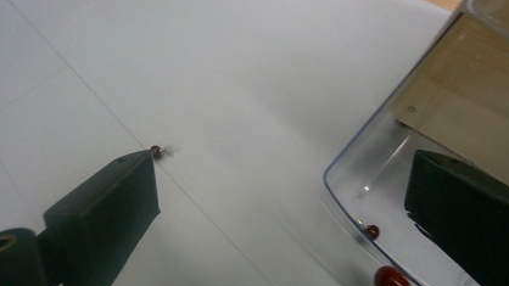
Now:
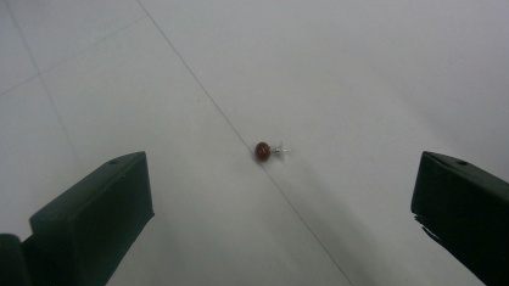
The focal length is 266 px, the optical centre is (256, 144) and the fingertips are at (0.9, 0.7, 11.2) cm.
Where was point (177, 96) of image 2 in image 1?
[94, 124]
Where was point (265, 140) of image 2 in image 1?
[159, 144]
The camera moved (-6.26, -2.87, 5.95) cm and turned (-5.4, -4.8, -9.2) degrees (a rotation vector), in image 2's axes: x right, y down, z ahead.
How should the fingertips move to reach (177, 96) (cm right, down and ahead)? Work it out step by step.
In image 1: (94, 124)
Lens distortion: small
Without the rotation = (94, 124) rotated by (5.4, 4.8, 9.2) degrees = (128, 77)
Disparity in x = 128 - 177 = -49 px
Pixels from centre = 128 - 256 = -128 px
Depth = (focal length * move right - pixels from centre * move ahead) / disparity = (266 * (-6.26) - (-128) * 5.95) / (-49) = (-1665.16 - (-761.6)) / (-49) = -903.56 / (-49) = 18.4 cm
Right of the camera = (x - centre x) * depth / focal length = (177 - 256) * 18.4 / 266 = -5.5 cm
Down from the camera = (y - centre y) * depth / focal length = (96 - 144) * 18.4 / 266 = -3.3 cm
Offset = (right, down, depth) - fingertips = (-5.5, -3.3, 18.4) - (0.9, 0.7, 11.2) = (-6.4, -4.0, 7.2) cm
Between the fingers? no
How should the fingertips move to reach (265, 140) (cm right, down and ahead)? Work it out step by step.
In image 1: (159, 144)
Lens distortion: small
Without the rotation = (159, 144) rotated by (5.4, 4.8, 9.2) degrees = (186, 106)
Disparity in x = 186 - 265 = -79 px
Pixels from centre = 186 - 256 = -70 px
Depth = (focal length * move right - pixels from centre * move ahead) / disparity = (266 * (-6.26) - (-70) * 5.95) / (-79) = (-1665.16 - (-416.5)) / (-79) = -1248.66 / (-79) = 15.8 cm
Right of the camera = (x - centre x) * depth / focal length = (265 - 256) * 15.8 / 266 = 0.5 cm
Down from the camera = (y - centre y) * depth / focal length = (140 - 144) * 15.8 / 266 = -0.2 cm
Offset = (right, down, depth) - fingertips = (0.5, -0.2, 15.8) - (0.9, 0.7, 11.2) = (-0.4, -0.9, 4.6) cm
Between the fingers? no
